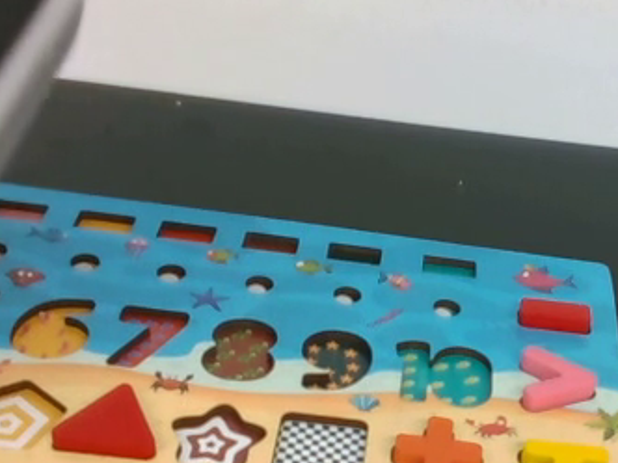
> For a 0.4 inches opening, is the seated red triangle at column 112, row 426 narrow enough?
no
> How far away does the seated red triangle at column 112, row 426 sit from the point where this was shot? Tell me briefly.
Around 14.4 inches.
